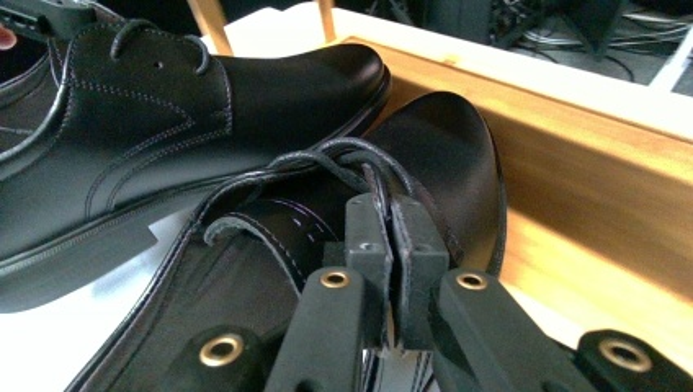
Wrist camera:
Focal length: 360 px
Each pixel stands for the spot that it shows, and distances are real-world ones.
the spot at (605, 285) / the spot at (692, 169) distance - 12.2 cm.
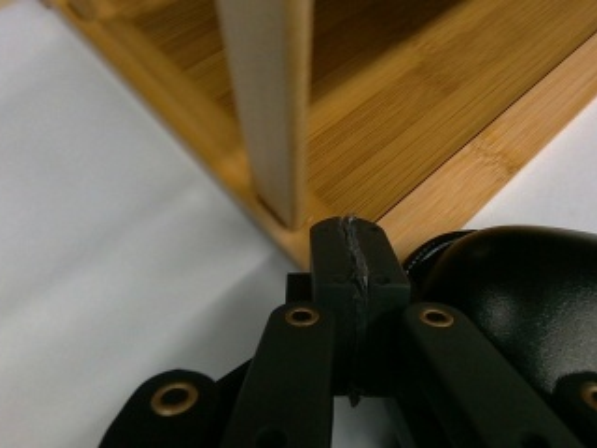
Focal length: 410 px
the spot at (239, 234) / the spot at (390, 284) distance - 7.7 cm.
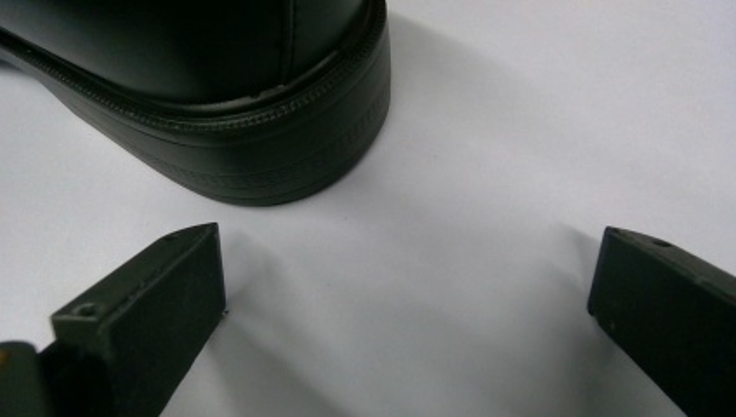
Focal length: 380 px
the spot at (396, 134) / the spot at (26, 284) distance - 14.7 cm.
